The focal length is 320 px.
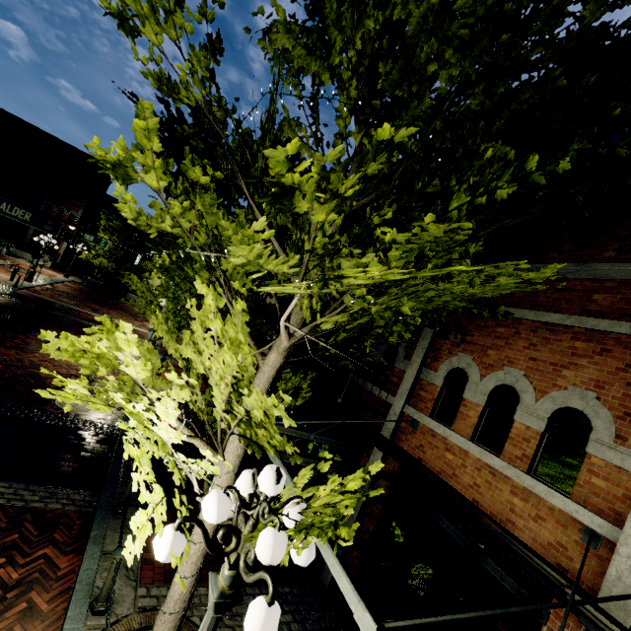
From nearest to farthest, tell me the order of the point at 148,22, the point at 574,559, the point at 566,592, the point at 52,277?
1. the point at 148,22
2. the point at 566,592
3. the point at 574,559
4. the point at 52,277

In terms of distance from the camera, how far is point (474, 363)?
6023 mm

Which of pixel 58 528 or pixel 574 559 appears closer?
pixel 574 559

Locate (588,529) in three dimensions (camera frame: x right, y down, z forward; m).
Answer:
(3.38, 2.66, 3.91)

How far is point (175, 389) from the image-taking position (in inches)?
125

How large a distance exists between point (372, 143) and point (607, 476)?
5.09 metres

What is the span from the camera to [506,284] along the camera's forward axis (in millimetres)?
3361

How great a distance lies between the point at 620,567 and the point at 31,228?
150 feet

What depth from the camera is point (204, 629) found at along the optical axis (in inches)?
106

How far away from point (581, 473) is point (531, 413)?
931 millimetres

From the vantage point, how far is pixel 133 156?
2994 mm

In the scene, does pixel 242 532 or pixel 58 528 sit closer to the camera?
pixel 242 532

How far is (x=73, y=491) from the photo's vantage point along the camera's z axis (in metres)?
6.57

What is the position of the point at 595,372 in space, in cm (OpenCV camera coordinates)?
(396, 80, 445)

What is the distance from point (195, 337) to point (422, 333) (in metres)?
5.25

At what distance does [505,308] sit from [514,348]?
2.60 ft

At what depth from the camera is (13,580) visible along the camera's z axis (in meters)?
4.61

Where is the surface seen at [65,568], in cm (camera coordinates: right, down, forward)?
(-401, 406, 506)

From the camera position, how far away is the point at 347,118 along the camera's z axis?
3.36 meters

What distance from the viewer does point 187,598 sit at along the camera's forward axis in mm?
4043

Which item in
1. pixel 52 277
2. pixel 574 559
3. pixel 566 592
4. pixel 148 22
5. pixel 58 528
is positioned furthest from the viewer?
pixel 52 277

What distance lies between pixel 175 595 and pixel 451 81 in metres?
6.59

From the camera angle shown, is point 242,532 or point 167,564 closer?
point 242,532
